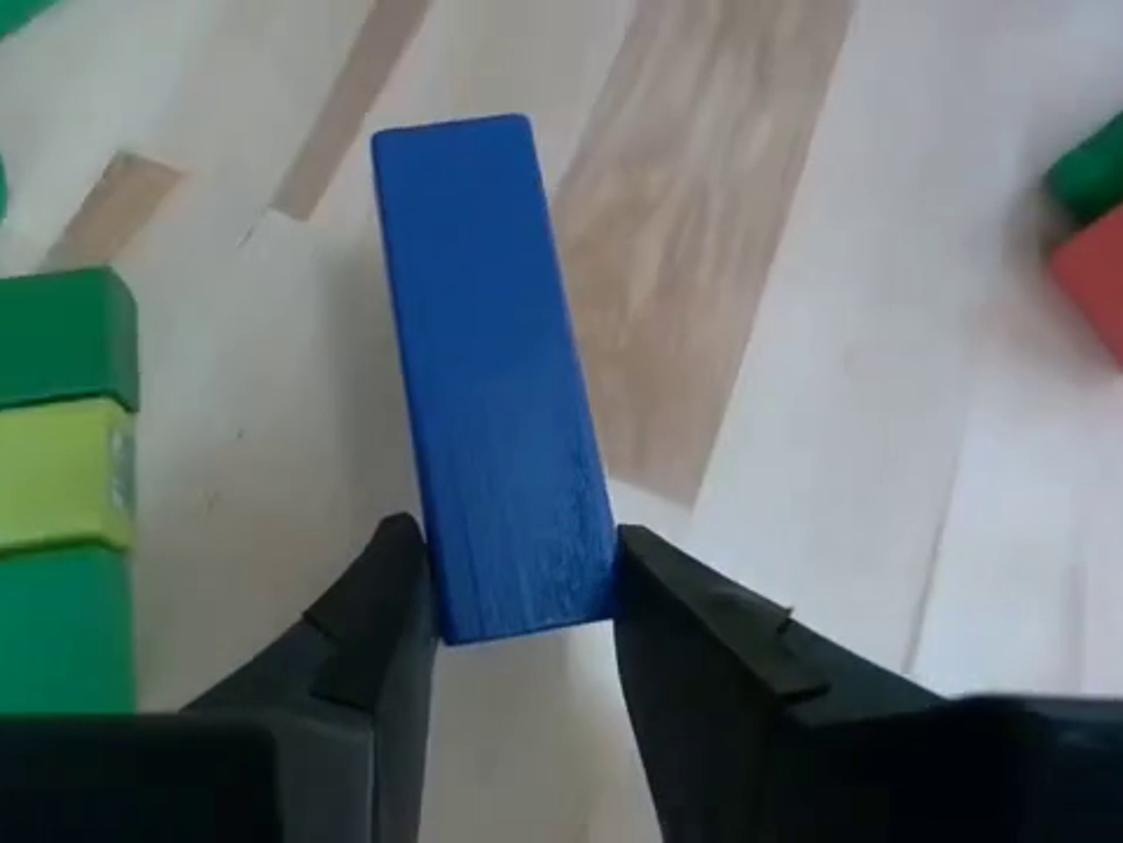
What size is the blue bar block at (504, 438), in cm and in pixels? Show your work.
True size ≈ 7.3 cm
Edges: (452, 124), (537, 630)
Size in pixels = √((537 - 452)² + (630 - 124)²) = 513 px
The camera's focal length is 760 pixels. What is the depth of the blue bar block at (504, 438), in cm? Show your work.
Distance from the camera = focal length × true size / size in pixels = 760 × 7.3 / 513 = 10.8 cm
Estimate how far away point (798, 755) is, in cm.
5.9
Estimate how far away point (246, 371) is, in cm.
14.2
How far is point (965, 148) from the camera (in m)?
0.164
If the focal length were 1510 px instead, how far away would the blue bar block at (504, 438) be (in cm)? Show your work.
Distance from the camera = focal length × true size / size in pixels = 1510 × 7.3 / 513 = 21.5 cm
